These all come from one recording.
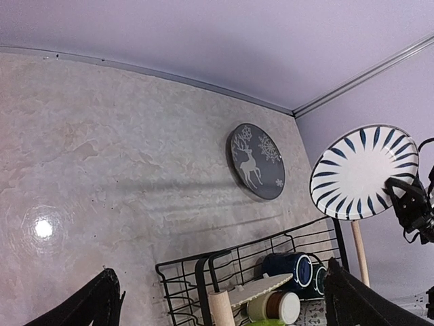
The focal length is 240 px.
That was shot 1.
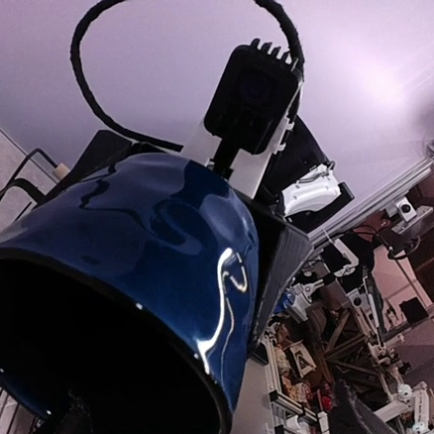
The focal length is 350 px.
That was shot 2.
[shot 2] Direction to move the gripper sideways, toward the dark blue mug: left.
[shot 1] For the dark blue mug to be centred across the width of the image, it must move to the left.
